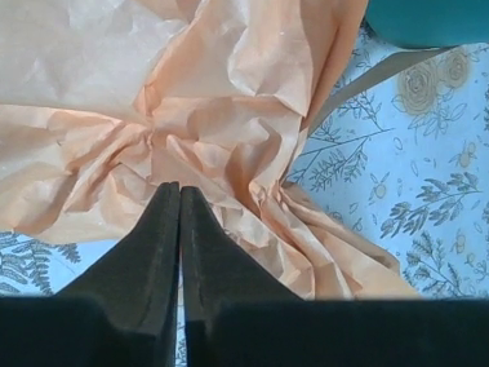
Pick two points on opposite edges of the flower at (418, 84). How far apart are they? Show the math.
Actual size ≈ 3.3 cm
Edge pixels: (415, 66), (423, 114)
Size in the image = √((423 - 415)² + (114 - 66)²) = 49 px
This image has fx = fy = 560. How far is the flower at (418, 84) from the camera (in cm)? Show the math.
Distance = focal length × actual size / size in the image = 560 × 3.3 / 49 = 37.7 cm
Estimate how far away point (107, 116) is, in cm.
23.2
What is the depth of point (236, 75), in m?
0.217
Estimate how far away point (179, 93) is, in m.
0.231
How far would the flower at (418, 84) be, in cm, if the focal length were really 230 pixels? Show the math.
Distance = focal length × actual size / size in the image = 230 × 3.3 / 49 = 15.5 cm
